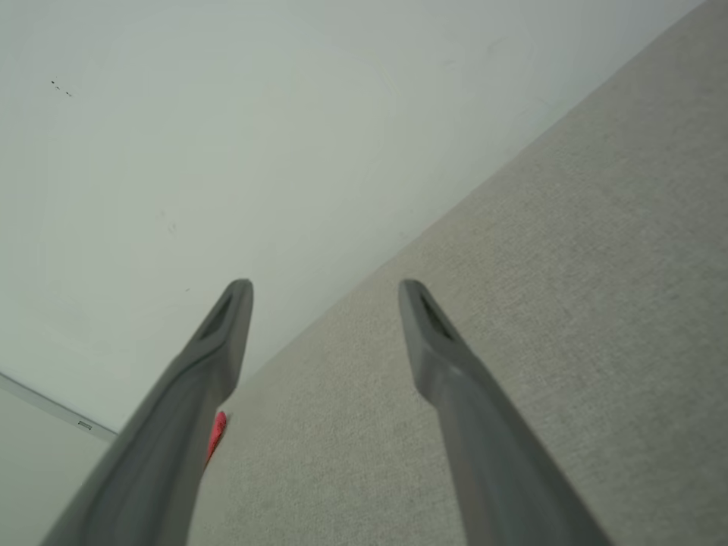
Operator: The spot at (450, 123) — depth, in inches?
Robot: 21.8 in
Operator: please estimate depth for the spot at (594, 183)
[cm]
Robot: 29.3 cm
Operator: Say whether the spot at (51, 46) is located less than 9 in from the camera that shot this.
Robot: no
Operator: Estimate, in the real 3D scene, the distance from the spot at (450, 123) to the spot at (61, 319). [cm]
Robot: 90.9 cm
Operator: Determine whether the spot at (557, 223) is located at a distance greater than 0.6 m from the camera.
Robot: no
